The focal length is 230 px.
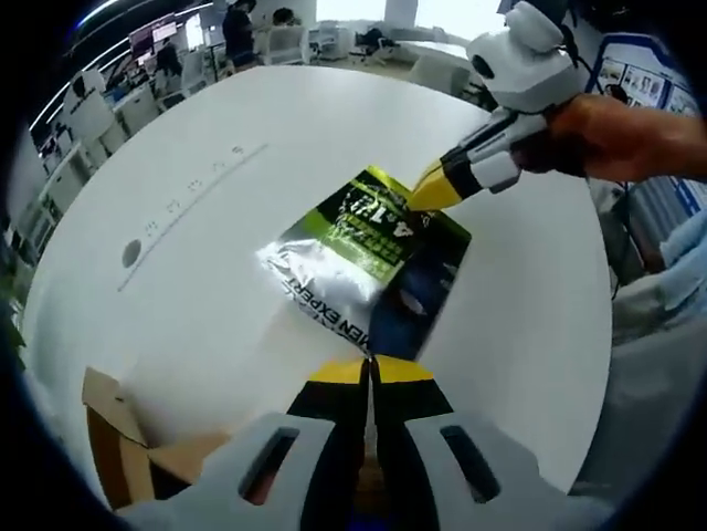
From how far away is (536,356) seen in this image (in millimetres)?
157

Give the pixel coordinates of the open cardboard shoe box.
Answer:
(111, 437)

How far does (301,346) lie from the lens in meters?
0.16

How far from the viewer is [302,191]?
238 mm

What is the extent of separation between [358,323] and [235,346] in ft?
0.33

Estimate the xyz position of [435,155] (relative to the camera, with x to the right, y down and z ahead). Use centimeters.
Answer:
(10.0, -13.9, 29.3)

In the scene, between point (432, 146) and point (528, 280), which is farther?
point (432, 146)

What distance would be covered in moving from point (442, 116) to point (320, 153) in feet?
0.86

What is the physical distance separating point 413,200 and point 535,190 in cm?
25.3

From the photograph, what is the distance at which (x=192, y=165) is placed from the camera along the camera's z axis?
0.27 metres

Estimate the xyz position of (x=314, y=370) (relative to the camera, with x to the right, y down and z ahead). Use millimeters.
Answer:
(-35, 80, 150)

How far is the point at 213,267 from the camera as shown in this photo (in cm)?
18.5

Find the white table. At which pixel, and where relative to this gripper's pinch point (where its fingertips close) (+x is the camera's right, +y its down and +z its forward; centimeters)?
(221, 166), offset (-19.2, -17.4, 13.8)

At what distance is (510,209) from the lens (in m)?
0.25

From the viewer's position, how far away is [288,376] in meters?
0.15

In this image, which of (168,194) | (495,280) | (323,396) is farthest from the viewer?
(168,194)

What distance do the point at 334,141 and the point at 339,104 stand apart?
0.472 ft

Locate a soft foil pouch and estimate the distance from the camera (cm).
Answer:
[370,249], 16.3 cm

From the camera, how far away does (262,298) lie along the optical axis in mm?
175

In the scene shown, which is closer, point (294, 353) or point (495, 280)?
point (294, 353)
